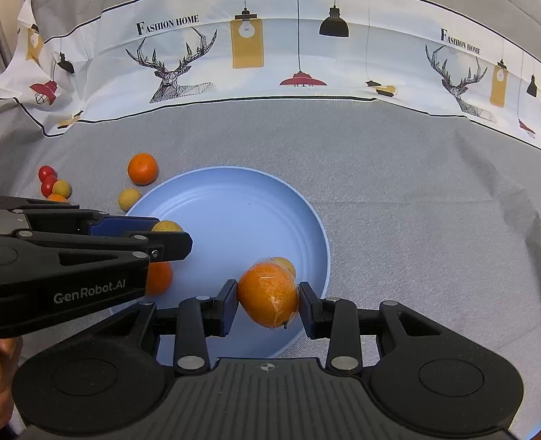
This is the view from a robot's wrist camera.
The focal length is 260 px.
What's the camera's distance to the surface at [306, 118]? Reply in plain English. About 35.9cm from the camera.
The surface at [158, 243] is how far from the camera? Reply in plain English. It's roughly 14.0cm from the lens.
In terms of distance to the camera, which is greater: the surface at [303, 411] or the surface at [92, 257]? Reply in plain English. It would be the surface at [92, 257].
How far from the camera would you say the surface at [456, 120] is? Reply in plain English. Estimated at 37.1cm.
From this vantage point, how far off is the surface at [212, 74]? Reply in plain English. 44.6cm, roughly.
The surface at [138, 280] — depth? Reply in plain English. The depth is 10.1cm.
Say how far the surface at [92, 257] is from the surface at [212, 74]. Reply in plain English. Around 47.1cm, point to point.
